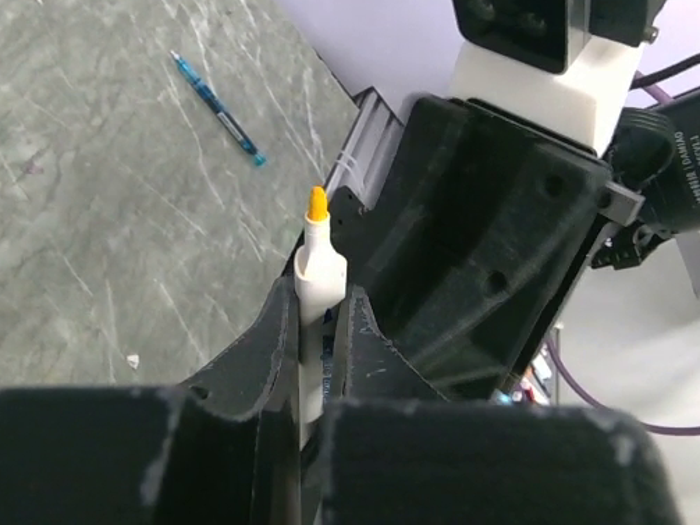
Query: Are the gripper fingertips closer than 1.2 cm to the orange pen at (x=313, y=258)?
a) Yes
b) No
Result: b
